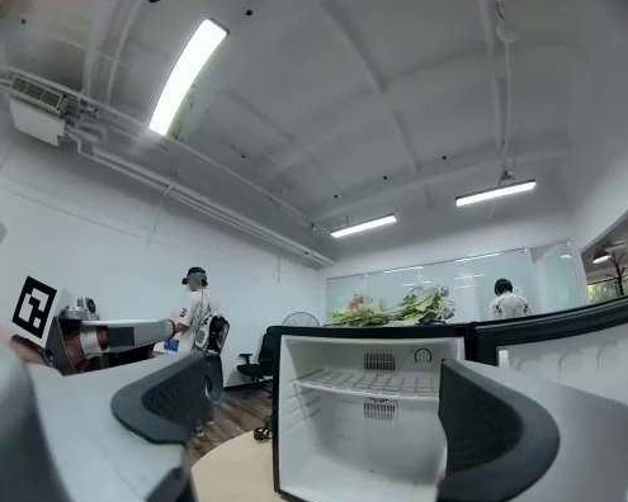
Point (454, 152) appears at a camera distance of 2.7 m.
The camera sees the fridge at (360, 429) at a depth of 0.4 m.
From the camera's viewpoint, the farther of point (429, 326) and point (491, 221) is point (491, 221).
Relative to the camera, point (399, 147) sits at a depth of 2.9 m.
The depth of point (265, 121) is 2.6 m.
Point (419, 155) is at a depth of 2.9 m.
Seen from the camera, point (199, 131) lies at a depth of 2.6 m.
